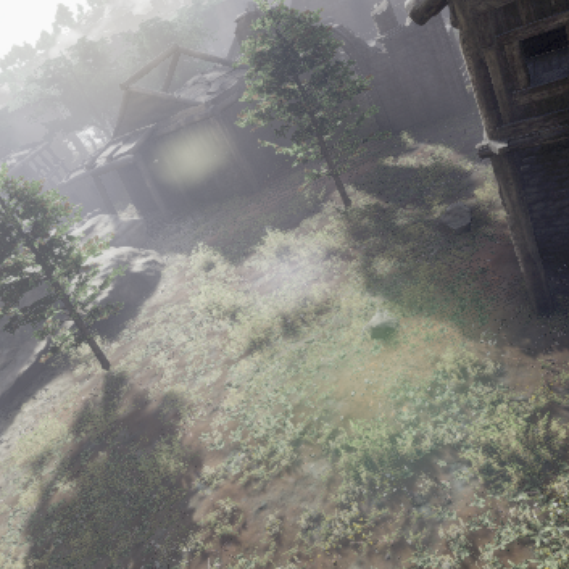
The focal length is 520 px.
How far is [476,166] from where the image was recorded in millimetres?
20016

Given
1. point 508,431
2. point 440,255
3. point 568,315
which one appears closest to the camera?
point 508,431

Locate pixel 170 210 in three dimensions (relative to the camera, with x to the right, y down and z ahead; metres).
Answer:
(-7.09, -4.67, 30.79)

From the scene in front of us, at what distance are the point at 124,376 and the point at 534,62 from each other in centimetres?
1500

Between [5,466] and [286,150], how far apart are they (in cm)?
1429

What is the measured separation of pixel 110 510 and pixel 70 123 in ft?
158

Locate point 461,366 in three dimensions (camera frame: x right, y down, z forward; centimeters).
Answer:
(383, 168, 1223)

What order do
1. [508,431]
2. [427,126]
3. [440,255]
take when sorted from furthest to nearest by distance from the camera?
[427,126] → [440,255] → [508,431]

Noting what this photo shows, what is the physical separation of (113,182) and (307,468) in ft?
103

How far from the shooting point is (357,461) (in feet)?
37.1

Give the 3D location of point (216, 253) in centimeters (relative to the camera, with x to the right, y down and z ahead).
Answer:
(-305, -147, 2260)

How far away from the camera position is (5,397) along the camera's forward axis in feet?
60.3

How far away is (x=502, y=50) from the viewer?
30.9 feet

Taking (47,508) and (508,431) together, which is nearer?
(508,431)

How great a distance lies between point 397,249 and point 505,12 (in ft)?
29.7

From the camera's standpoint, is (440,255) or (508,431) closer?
(508,431)

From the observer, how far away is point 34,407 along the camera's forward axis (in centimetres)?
1776

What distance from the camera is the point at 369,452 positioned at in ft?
36.0

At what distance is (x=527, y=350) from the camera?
1200 cm

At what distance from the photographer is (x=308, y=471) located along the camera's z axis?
11.5m

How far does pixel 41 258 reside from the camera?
47.8 ft

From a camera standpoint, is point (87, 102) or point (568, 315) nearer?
point (568, 315)

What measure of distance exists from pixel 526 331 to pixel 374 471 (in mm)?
4740
